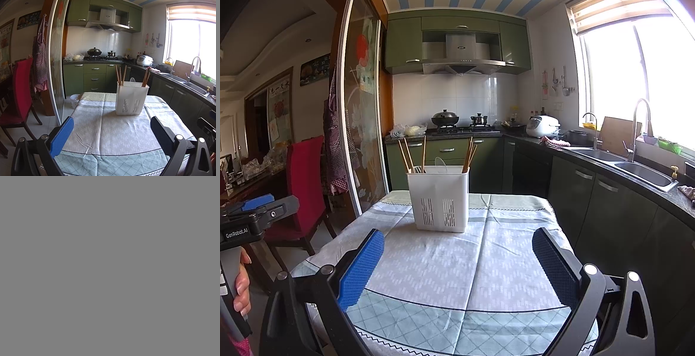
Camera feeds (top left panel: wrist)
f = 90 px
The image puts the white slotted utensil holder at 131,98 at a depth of 404 mm.
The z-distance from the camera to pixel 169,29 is 1323 mm.
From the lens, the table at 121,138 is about 313 mm away.
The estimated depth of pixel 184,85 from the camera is 771 mm.
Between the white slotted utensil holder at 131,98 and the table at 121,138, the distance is 178 mm.
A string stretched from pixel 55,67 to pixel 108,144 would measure 1161 mm.
